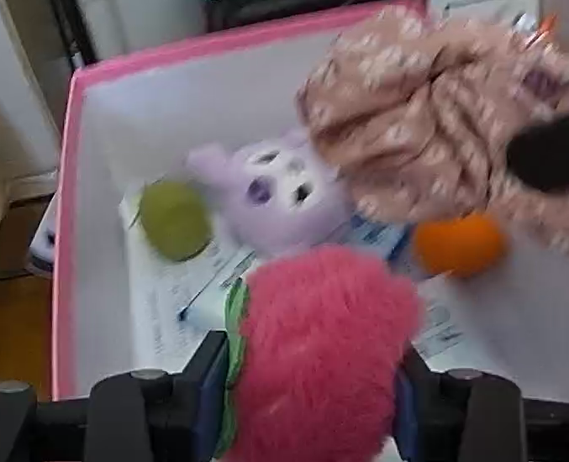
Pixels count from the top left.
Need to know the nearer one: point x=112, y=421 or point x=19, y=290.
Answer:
point x=112, y=421
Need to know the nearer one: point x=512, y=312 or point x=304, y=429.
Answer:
point x=304, y=429
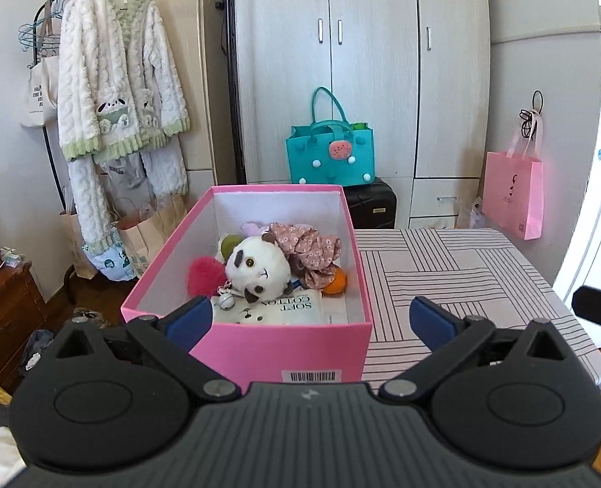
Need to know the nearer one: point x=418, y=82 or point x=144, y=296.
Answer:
point x=144, y=296
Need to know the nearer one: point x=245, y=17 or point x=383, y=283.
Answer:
point x=383, y=283
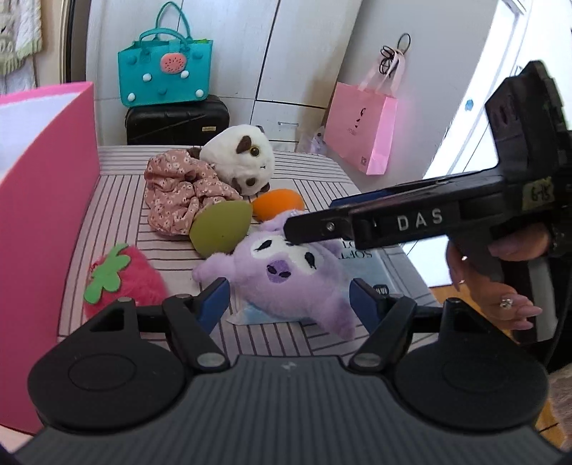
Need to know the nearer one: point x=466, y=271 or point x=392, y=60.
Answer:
point x=466, y=271
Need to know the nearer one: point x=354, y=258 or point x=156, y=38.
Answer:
point x=354, y=258
